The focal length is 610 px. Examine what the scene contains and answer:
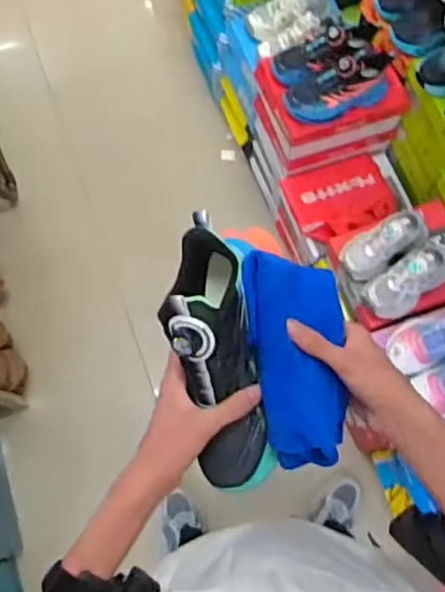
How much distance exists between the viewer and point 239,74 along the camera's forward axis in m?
1.561

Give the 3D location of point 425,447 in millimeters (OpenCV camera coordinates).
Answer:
(179, 134, 536)

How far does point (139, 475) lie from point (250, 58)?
1216 millimetres

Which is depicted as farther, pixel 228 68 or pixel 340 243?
pixel 228 68

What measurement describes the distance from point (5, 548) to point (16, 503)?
170mm

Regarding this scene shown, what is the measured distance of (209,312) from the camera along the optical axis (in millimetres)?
521

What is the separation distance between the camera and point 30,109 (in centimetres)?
192.2

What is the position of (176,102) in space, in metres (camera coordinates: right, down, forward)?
(-0.147, -0.615, 1.914)

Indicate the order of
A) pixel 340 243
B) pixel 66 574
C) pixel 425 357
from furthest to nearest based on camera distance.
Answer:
pixel 340 243, pixel 425 357, pixel 66 574

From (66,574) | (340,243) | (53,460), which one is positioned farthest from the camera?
(53,460)

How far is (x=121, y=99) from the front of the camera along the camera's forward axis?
192.7 cm

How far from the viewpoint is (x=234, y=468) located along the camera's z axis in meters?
0.562

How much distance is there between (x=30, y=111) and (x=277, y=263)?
1.618m

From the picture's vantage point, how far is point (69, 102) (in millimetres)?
1925

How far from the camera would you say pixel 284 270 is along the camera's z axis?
0.555 metres

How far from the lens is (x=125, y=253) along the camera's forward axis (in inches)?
72.90

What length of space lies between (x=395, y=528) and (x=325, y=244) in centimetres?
89.9

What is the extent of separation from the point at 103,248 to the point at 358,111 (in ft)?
2.909

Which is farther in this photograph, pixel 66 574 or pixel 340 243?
pixel 340 243

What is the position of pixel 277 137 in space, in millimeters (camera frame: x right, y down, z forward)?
(128, -372, 1402)

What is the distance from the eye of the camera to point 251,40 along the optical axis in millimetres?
1473

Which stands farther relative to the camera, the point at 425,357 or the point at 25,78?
the point at 25,78

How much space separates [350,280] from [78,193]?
0.962 metres
